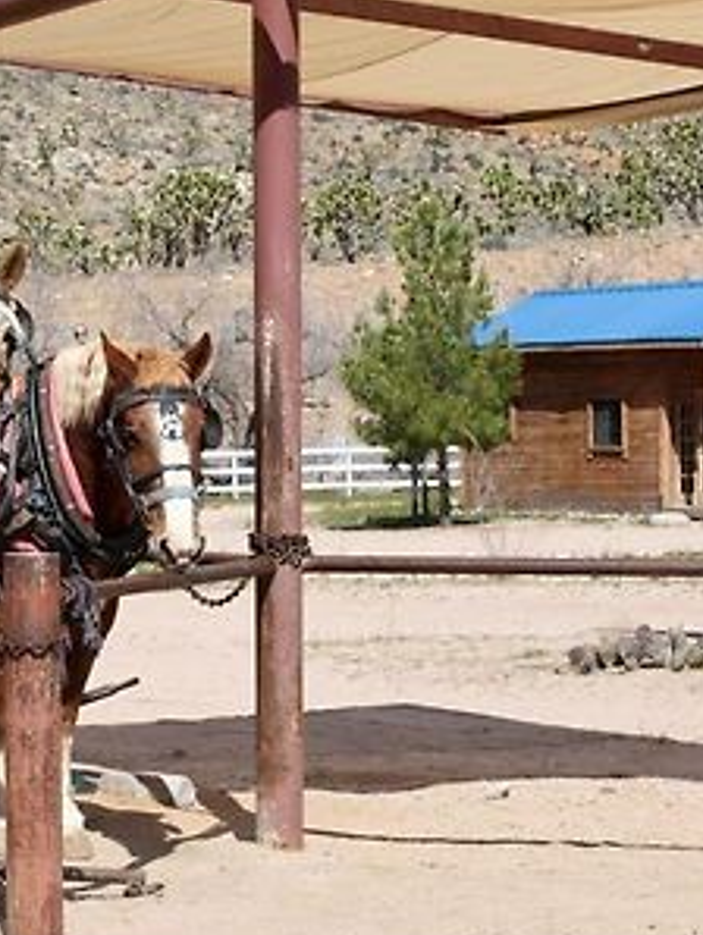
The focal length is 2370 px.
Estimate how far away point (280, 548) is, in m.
9.781
